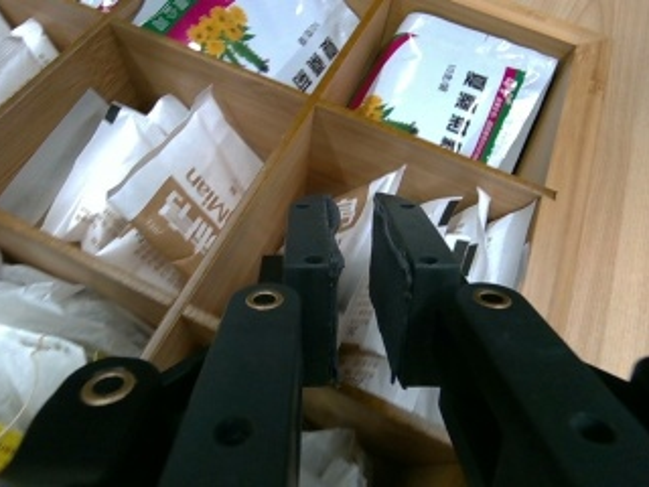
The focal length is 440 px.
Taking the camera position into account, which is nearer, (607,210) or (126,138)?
(126,138)

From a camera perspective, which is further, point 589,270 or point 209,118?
point 589,270

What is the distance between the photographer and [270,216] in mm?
126

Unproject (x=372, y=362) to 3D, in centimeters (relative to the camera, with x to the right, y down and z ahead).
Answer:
(1.1, 2.8, 10.4)

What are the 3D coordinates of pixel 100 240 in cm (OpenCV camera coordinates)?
(-6.3, -0.1, 12.2)

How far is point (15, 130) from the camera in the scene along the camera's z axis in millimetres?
117

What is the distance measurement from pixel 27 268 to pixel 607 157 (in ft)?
0.850

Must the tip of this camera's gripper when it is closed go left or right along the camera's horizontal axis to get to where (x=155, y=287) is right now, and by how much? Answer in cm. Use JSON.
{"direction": "left", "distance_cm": 4.6}

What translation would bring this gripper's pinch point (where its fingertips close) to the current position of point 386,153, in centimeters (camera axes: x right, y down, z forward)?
(0.9, -2.8, 1.7)

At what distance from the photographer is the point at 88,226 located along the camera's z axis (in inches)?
4.86

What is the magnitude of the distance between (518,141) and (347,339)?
96 millimetres

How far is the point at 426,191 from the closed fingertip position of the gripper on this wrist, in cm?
3.4

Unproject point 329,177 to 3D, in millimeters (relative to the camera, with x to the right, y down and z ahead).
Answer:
(2, -22, 147)

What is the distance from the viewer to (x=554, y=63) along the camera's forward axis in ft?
0.508

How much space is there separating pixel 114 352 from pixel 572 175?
0.417 ft

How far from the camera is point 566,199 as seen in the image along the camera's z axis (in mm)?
117

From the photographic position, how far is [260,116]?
5.44 inches

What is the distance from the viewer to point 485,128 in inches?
5.88

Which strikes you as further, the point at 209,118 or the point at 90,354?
the point at 209,118

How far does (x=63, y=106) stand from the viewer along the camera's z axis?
0.424ft

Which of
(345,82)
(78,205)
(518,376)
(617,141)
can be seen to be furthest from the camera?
(617,141)

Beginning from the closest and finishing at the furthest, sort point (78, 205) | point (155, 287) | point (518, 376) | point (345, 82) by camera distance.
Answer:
point (518, 376)
point (155, 287)
point (78, 205)
point (345, 82)

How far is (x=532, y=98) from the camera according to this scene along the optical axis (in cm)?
15.2

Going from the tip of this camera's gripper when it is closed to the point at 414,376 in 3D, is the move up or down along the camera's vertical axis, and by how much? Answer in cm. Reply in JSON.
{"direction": "down", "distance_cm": 1.8}

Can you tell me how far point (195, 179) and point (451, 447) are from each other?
96 millimetres

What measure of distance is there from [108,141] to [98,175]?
0.035 ft

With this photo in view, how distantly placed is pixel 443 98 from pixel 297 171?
0.190 feet
